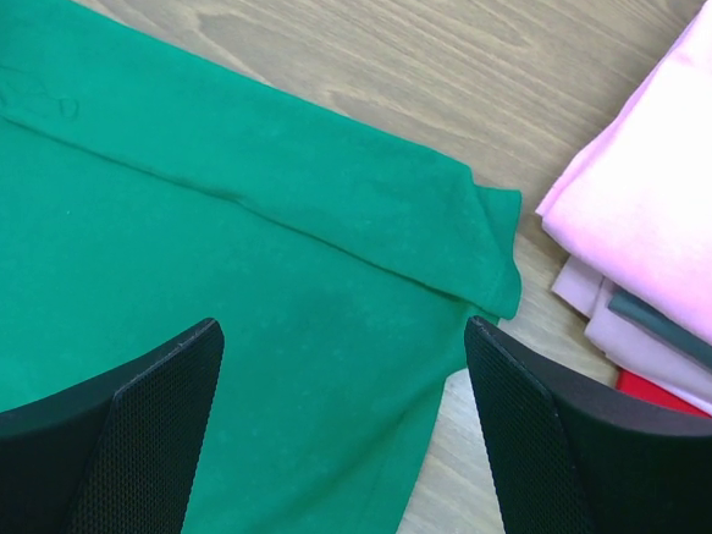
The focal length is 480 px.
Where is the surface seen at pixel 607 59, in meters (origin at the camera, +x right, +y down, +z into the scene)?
(0.157, -0.130, 0.295)

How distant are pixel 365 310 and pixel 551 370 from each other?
17.7cm

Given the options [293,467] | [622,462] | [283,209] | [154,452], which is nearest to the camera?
[622,462]

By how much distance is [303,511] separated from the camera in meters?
0.26

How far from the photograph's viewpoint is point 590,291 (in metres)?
0.26

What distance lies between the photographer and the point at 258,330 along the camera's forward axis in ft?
0.90

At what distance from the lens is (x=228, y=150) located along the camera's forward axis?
0.963ft

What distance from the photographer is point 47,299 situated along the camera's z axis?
0.28m

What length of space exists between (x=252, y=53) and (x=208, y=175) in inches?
3.48

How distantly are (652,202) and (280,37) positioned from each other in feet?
0.79

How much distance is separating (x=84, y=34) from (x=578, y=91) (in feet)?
1.05

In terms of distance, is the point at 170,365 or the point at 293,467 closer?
the point at 170,365

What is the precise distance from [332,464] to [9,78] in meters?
0.32

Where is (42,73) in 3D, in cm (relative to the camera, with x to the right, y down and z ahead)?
(-20.5, -12.6, 31.1)

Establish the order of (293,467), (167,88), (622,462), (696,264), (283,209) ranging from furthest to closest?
(167,88), (283,209), (293,467), (696,264), (622,462)

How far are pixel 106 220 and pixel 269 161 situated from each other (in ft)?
0.35

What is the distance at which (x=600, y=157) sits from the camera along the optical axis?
0.24m

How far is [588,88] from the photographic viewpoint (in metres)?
0.29

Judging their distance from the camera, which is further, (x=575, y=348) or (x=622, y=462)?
(x=575, y=348)

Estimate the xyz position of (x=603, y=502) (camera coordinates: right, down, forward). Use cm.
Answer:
(3.4, 3.2, 6.4)

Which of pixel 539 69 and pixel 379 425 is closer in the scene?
pixel 379 425

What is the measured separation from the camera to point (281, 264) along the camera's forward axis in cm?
28.0

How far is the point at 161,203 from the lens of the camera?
0.956 feet
